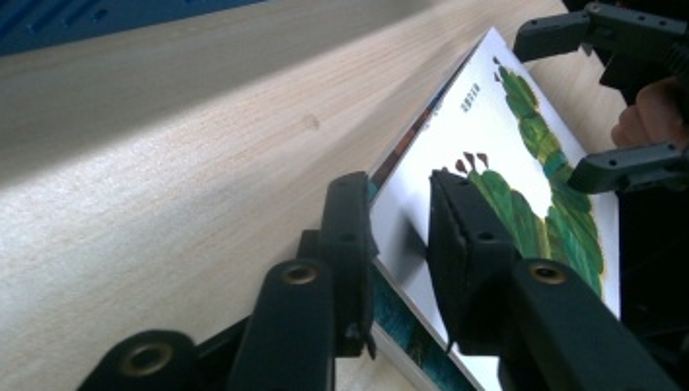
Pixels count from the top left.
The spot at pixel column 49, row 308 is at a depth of 81mm.
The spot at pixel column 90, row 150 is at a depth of 93mm.
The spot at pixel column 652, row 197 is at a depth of 389mm.
